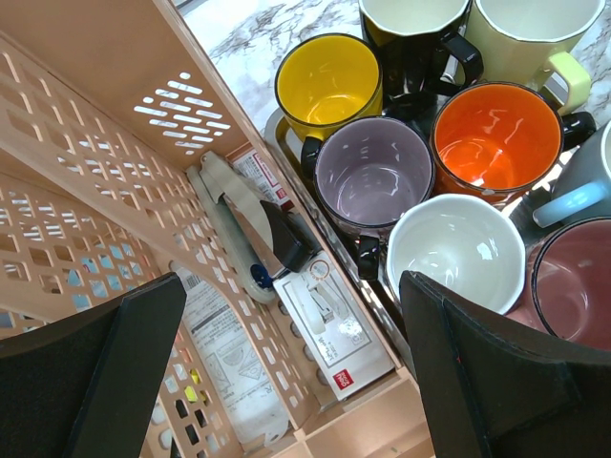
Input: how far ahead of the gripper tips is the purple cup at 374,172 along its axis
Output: Roughly 188 millimetres.
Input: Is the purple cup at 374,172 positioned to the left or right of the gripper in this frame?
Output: Right.
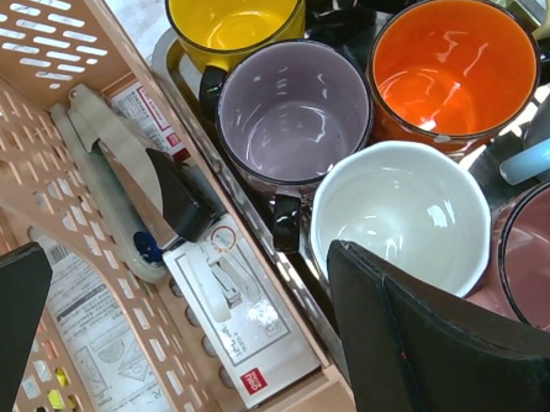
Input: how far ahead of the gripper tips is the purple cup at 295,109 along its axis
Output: Roughly 188 millimetres.
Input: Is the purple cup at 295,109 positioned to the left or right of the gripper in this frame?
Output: Right.
